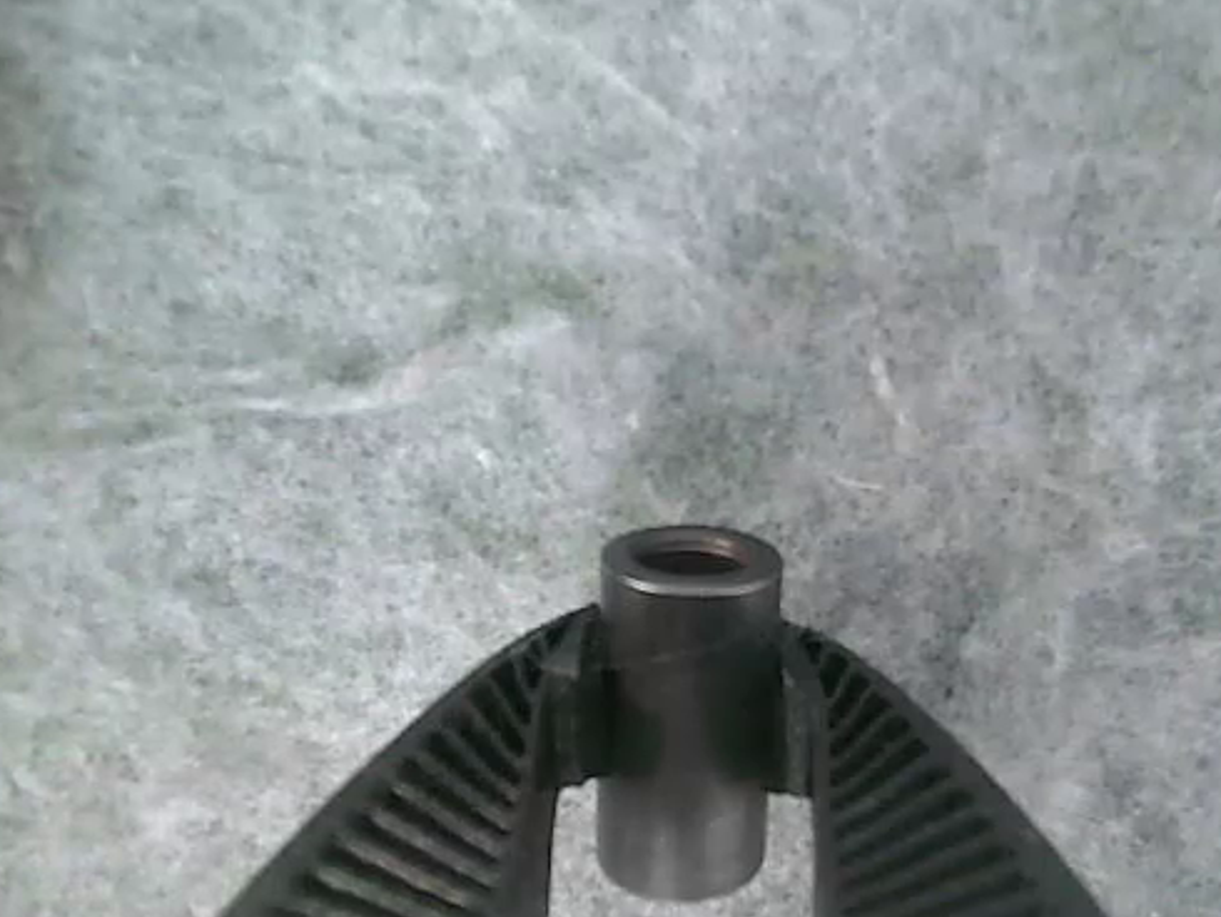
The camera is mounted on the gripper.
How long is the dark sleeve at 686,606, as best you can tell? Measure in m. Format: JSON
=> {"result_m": 0.039}
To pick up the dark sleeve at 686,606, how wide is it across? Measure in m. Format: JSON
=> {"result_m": 0.017}
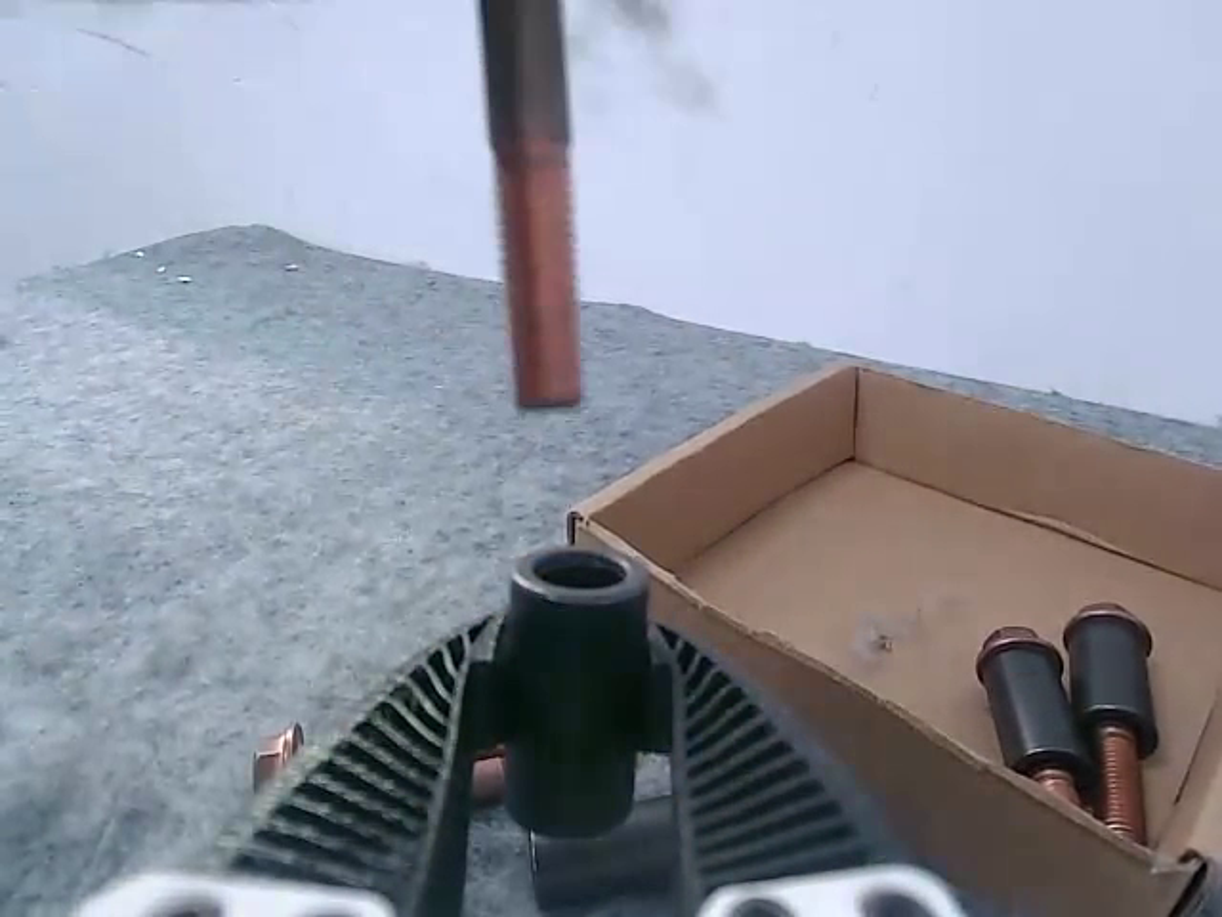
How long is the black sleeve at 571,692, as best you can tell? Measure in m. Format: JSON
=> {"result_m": 0.038}
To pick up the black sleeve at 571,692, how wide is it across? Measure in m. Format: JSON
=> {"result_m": 0.020}
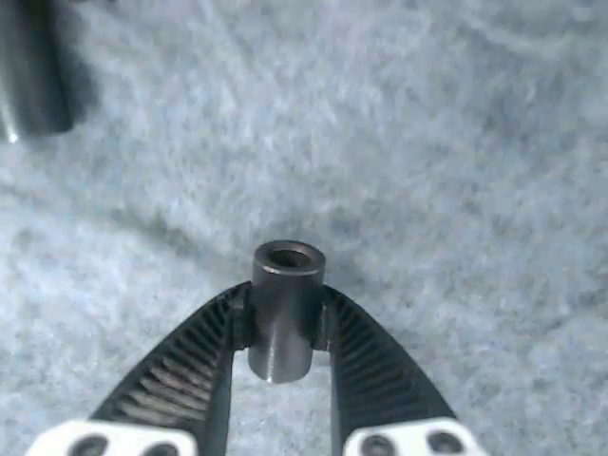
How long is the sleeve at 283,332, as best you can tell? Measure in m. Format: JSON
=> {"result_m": 0.038}
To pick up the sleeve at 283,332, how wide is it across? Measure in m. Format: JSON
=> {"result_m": 0.018}
